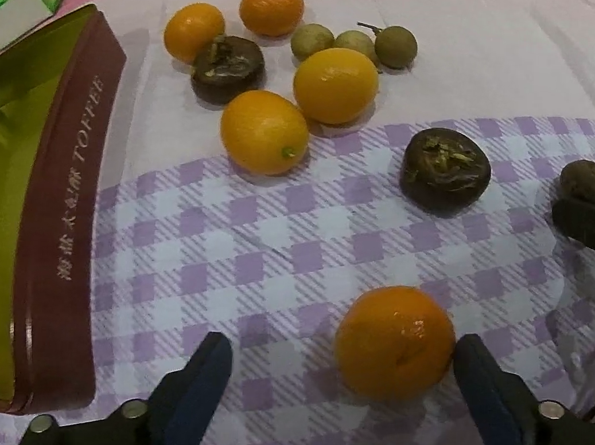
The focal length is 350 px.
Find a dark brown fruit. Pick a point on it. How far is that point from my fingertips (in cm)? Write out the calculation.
Where the fingertips would meet: at (340, 334), depth ≈ 13.1 cm
Dark brown fruit: at (443, 169), depth ≈ 14.9 cm
Ahead = object depth − fingertip depth = 14.9 − 13.1 = 1.8 cm
Right of the fingertips ≈ 4.5 cm
Down from the fingertips ≈ -6.7 cm
Distance = √(ahead² + right² + down²) = √(1.8² + 4.5² + (-6.7)²) = 8.3 cm
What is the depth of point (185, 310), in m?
0.147
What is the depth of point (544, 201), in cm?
16.5
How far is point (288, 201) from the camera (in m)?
0.162
